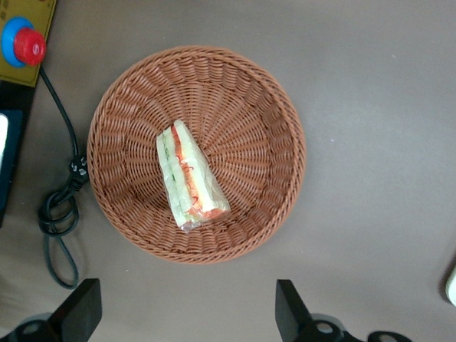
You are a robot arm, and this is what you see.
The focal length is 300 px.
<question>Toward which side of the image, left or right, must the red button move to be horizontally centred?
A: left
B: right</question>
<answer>B</answer>
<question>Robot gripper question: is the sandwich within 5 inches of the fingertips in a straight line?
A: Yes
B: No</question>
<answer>B</answer>
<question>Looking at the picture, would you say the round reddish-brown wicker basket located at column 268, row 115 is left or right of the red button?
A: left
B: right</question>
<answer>B</answer>
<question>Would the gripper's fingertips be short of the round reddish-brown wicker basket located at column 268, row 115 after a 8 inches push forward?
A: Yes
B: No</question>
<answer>A</answer>
